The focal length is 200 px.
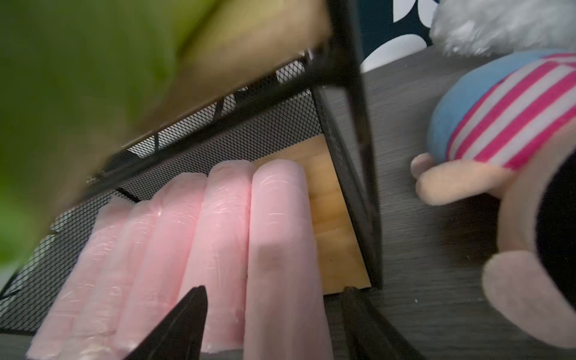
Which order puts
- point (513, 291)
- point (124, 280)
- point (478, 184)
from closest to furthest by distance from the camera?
1. point (513, 291)
2. point (478, 184)
3. point (124, 280)

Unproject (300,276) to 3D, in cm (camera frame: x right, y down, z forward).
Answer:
(1.3, 4.9, 11.1)

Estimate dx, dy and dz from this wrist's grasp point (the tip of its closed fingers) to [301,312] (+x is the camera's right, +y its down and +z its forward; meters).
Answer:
(0.012, 0.012, 0.007)

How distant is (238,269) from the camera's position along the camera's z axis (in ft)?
0.456

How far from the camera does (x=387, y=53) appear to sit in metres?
0.306

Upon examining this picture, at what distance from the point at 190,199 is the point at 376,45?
32.8 centimetres

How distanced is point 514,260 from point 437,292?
5.6 centimetres

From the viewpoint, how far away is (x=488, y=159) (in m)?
0.112

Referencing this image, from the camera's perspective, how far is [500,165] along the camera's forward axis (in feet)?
0.352

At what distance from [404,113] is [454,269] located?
6.17 inches

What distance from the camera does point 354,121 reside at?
0.139 ft

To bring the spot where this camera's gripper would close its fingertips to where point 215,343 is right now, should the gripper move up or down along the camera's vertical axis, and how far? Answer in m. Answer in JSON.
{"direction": "down", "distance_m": 0.038}

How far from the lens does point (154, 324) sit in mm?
138

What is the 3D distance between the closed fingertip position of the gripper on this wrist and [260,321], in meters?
0.024

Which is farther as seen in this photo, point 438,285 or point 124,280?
point 124,280

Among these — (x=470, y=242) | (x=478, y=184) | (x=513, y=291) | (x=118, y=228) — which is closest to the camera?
(x=513, y=291)

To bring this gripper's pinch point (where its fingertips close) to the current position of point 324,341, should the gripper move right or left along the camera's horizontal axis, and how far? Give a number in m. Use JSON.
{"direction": "right", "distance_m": 0.023}

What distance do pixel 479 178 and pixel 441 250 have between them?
54 mm

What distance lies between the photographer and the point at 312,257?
12.0 cm

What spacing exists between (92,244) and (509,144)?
1.133 feet

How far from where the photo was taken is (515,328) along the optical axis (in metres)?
0.109

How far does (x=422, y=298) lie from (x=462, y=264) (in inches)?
1.34

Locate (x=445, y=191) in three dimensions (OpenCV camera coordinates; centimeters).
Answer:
(10.5, 0.6, 12.5)

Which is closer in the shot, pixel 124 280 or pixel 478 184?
pixel 478 184

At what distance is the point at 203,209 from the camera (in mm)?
181

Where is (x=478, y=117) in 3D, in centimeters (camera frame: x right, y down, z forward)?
(12.0, -3.6, 11.9)

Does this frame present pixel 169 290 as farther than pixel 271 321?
Yes
